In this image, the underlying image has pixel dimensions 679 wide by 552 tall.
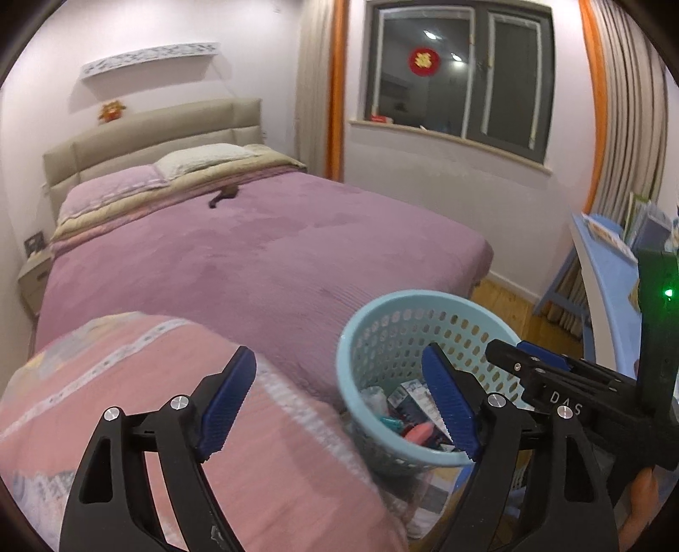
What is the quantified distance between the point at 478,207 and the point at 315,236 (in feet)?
4.224

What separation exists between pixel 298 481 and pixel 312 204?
3.748ft

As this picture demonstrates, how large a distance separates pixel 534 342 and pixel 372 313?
1.461 metres

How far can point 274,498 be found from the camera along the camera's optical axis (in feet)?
0.461

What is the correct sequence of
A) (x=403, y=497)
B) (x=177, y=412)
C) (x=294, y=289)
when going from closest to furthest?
(x=177, y=412) < (x=403, y=497) < (x=294, y=289)

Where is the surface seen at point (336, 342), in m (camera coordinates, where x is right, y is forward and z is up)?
(-0.007, 0.517, -0.122)

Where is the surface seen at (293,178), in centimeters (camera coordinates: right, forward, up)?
(-29.8, 157.9, 65.9)

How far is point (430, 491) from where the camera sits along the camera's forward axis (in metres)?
0.331

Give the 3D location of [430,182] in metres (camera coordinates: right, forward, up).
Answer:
(0.660, 1.742, 0.725)

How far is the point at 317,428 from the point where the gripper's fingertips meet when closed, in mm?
111

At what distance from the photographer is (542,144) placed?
3.649 feet

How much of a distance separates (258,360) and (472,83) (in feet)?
6.663

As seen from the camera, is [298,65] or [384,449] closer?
[384,449]

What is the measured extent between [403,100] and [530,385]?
218.4 centimetres

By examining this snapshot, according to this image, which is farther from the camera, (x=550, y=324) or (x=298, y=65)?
(x=298, y=65)

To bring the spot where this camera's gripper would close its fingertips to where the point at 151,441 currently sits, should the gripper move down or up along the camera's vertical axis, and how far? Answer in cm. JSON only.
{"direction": "down", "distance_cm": 1.9}

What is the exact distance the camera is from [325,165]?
219.3 cm

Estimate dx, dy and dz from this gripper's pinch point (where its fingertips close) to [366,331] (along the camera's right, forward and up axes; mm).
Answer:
(37, 223, -35)

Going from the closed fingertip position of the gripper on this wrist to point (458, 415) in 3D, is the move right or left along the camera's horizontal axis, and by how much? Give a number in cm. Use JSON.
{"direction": "right", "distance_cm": 4.4}

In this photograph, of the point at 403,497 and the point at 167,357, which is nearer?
the point at 167,357

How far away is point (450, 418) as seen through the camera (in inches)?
3.34

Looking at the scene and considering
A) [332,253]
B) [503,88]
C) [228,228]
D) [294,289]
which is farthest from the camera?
[503,88]

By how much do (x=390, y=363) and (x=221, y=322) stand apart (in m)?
0.371

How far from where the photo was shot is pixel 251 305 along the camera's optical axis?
0.590m

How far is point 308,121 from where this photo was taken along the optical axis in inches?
82.59

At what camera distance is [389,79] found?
163.9cm

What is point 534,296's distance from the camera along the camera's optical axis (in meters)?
1.483
